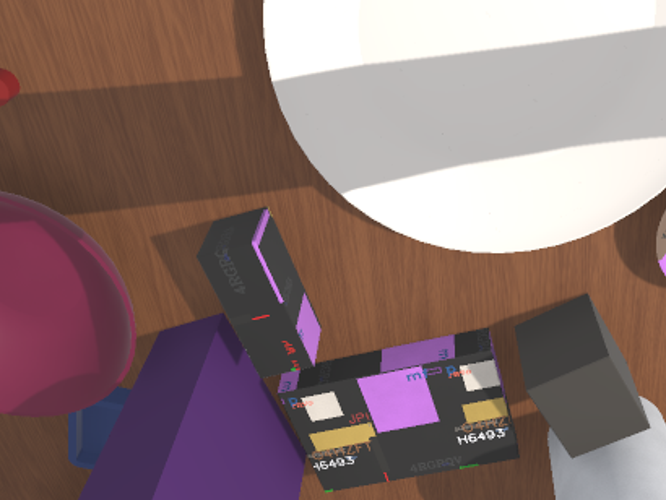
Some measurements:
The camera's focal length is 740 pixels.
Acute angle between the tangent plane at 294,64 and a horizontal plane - 25 degrees
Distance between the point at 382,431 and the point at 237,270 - 17 centimetres
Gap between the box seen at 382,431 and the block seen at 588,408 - 2 centimetres
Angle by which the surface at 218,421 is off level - 90 degrees
